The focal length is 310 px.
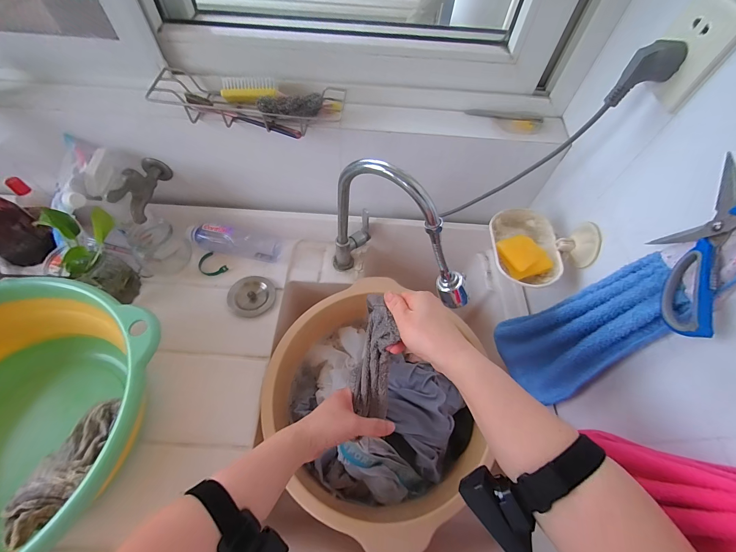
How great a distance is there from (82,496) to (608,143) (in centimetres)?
74.8

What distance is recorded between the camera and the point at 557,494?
23.8 cm

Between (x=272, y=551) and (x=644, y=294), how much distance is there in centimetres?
47.3

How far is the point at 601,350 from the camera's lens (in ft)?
1.306

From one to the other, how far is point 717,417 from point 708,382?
0.101 feet

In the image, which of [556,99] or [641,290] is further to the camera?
[556,99]

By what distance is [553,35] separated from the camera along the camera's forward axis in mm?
449

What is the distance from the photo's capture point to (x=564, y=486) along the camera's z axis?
235 mm

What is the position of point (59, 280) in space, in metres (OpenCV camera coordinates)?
(-0.436, 0.007, 0.436)

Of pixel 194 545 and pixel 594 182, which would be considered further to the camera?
pixel 594 182

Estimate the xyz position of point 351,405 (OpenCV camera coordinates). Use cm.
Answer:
(-2.3, 17.4, 41.5)

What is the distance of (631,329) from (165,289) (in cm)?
73.1

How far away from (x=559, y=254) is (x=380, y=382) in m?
0.330

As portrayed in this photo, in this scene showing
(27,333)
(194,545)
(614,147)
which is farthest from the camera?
(27,333)

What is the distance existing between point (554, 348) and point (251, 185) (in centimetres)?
66.0

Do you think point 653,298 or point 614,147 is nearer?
point 653,298

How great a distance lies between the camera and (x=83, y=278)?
49.0 centimetres

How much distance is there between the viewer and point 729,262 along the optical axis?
26.8 centimetres

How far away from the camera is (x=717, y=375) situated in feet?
0.938

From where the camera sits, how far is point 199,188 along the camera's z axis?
635 millimetres

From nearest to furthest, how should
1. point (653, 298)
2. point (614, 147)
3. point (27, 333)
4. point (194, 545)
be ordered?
point (194, 545), point (653, 298), point (614, 147), point (27, 333)

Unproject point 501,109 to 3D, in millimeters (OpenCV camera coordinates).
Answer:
(227, -284, 528)

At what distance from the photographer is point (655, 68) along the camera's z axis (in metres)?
0.330
